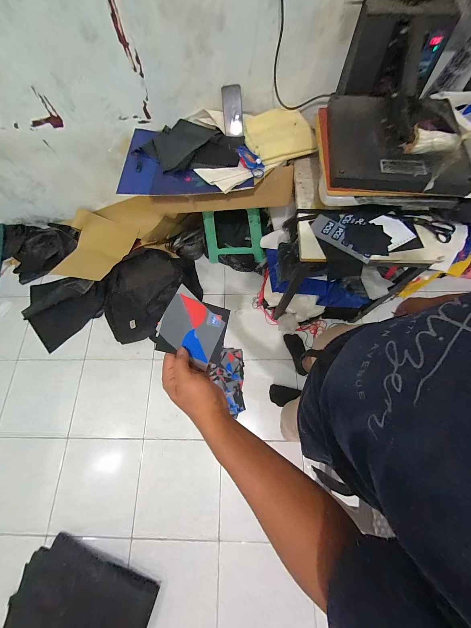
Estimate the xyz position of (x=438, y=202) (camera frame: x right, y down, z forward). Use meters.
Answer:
(0.598, -0.330, 0.679)

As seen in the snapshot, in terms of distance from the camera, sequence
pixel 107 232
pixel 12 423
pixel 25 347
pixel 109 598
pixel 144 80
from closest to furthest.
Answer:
pixel 144 80 → pixel 109 598 → pixel 12 423 → pixel 25 347 → pixel 107 232

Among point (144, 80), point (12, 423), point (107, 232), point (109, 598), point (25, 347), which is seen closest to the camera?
point (144, 80)

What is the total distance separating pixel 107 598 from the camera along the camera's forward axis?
3.173ft

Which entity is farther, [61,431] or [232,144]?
[61,431]

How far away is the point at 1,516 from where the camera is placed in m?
1.073

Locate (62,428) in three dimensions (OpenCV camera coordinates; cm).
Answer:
(-90.7, 60.3, 121.1)

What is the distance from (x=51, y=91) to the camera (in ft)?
2.939

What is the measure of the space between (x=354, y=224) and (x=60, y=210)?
1685 mm

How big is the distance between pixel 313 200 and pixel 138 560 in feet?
5.585

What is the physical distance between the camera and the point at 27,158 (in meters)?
1.136

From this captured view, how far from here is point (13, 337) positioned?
134.8cm

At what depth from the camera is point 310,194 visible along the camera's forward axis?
87.2cm

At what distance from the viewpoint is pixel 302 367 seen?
120.0cm

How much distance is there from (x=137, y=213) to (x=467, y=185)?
1.630 meters

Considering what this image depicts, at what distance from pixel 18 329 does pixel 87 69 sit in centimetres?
133.1

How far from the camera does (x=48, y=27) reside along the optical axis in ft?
2.415

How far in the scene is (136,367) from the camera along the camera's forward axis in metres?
1.295

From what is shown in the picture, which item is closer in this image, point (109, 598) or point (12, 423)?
point (109, 598)

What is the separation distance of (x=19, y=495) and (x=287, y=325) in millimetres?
1551

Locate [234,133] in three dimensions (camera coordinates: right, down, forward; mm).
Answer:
(-5, -808, 1034)

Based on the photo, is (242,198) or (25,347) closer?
(242,198)

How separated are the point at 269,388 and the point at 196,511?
2.174 ft
